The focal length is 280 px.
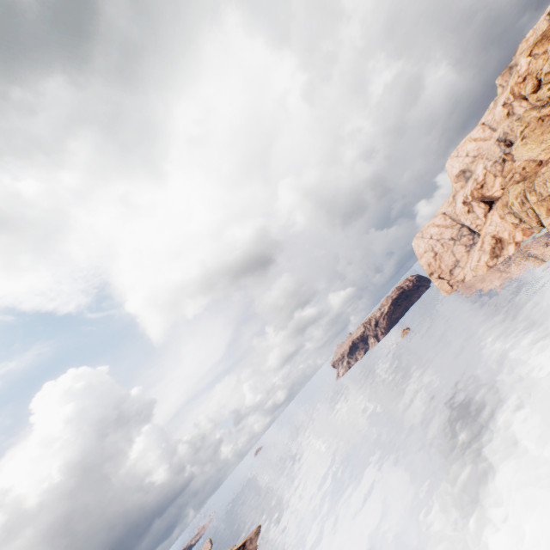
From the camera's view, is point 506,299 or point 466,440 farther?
point 506,299

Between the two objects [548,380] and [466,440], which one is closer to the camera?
[548,380]

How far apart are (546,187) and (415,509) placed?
9096cm

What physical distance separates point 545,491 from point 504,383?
22.1 meters

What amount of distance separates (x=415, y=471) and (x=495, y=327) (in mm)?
38972

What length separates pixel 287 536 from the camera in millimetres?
78312

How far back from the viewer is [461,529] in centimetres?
3534

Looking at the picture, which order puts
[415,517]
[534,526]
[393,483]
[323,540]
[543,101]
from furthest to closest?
[543,101] → [323,540] → [393,483] → [415,517] → [534,526]

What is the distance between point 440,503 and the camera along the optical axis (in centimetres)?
4131

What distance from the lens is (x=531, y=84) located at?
6844 cm

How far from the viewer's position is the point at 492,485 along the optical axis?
36.2 metres

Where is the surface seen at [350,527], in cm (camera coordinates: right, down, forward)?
(1536, 5151, 5616)

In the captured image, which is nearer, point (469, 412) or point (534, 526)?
point (534, 526)

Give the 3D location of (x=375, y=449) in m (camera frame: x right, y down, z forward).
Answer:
(26.37, 45.67, 71.81)

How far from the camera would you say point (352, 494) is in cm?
6494

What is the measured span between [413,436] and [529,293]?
4300 centimetres

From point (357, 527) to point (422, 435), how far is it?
22240 millimetres

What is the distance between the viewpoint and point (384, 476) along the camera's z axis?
59250 mm

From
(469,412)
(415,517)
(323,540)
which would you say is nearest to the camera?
(415,517)

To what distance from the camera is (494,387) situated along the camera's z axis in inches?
1989

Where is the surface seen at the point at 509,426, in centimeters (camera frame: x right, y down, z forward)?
(3497, 2265, 4106)

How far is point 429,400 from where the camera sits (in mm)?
67500

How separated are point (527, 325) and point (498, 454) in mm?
30310
